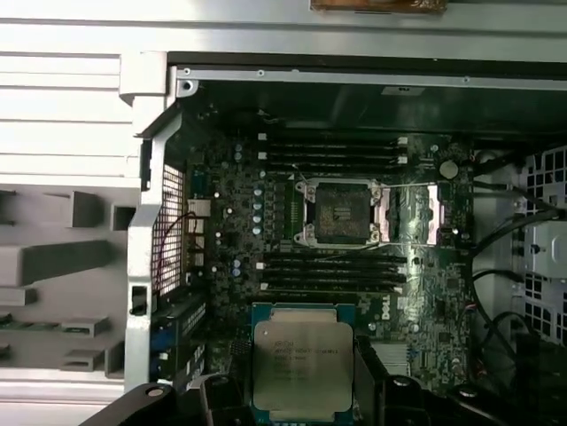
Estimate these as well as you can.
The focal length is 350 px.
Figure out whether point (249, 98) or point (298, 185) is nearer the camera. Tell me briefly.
I'd say point (249, 98).
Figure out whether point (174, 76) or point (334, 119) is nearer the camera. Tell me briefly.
I'd say point (174, 76).
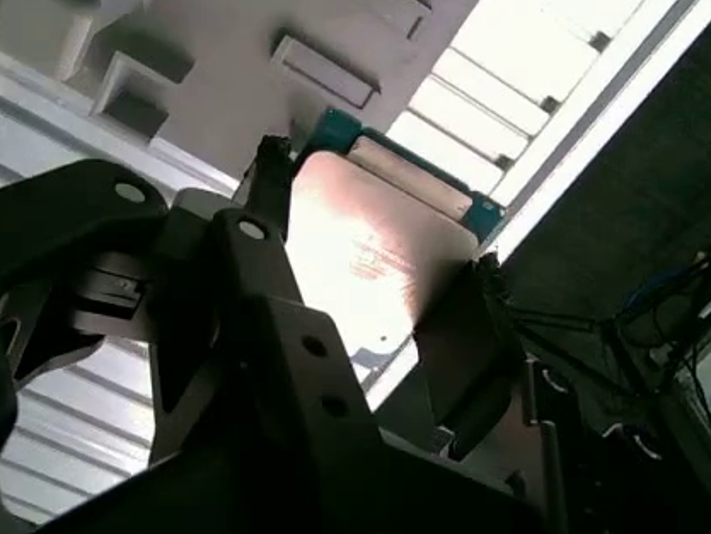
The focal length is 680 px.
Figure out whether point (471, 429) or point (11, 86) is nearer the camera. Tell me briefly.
I'd say point (471, 429).
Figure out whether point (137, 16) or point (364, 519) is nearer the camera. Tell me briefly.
I'd say point (364, 519).
